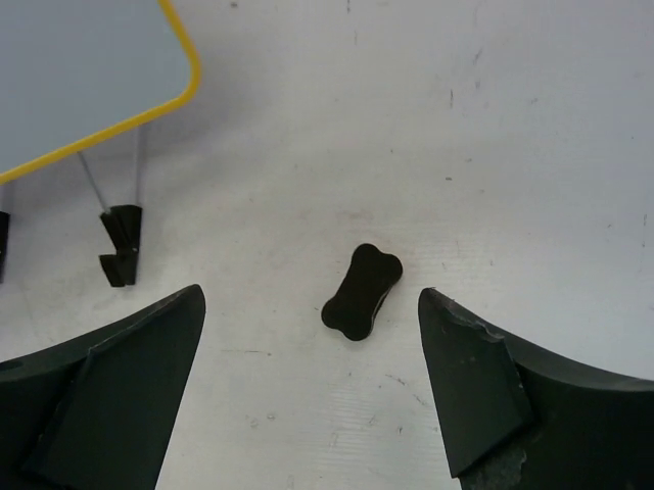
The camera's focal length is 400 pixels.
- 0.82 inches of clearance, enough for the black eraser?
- No
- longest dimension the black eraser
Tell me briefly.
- I make the black eraser about 2.7 inches.
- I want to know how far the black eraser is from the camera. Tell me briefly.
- I'd say 11.9 inches.
